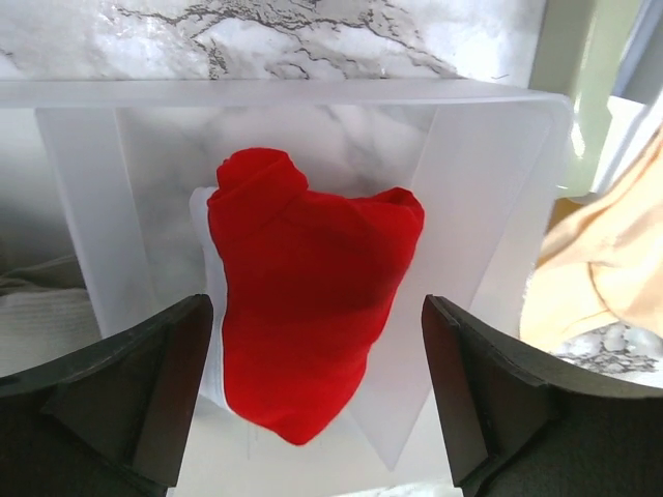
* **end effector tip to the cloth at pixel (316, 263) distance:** 0.022 m
